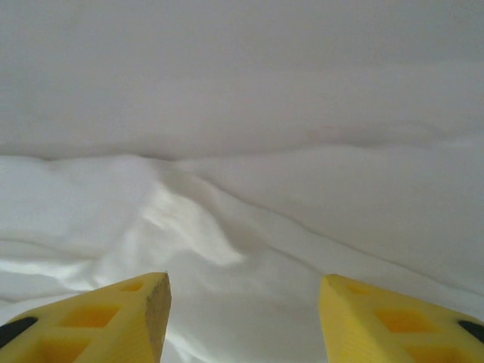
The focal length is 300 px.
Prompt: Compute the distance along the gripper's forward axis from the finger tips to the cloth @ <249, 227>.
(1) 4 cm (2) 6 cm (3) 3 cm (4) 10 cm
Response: 2

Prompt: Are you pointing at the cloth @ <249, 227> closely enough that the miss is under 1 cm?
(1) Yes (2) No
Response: 2

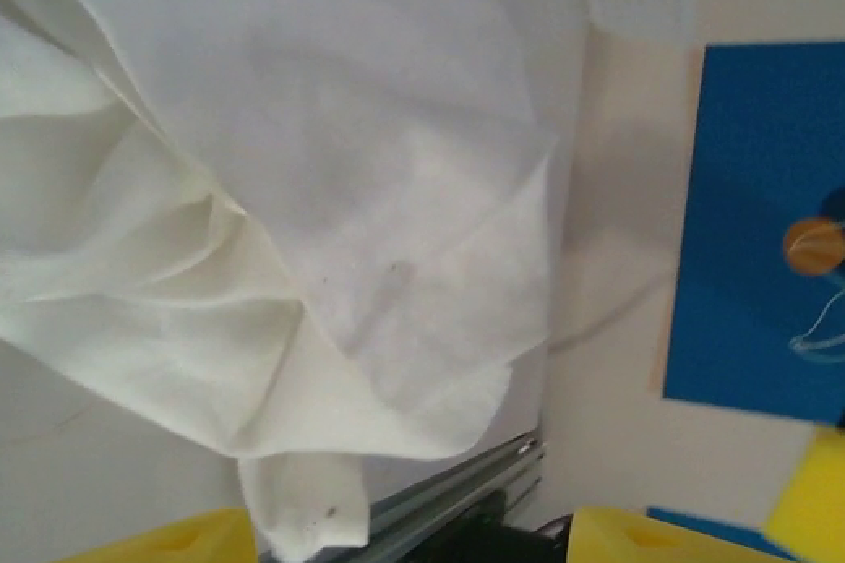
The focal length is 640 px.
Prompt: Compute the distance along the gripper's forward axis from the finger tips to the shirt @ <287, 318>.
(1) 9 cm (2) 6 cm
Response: 1

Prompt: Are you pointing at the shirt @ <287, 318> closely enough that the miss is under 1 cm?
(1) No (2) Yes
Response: 1

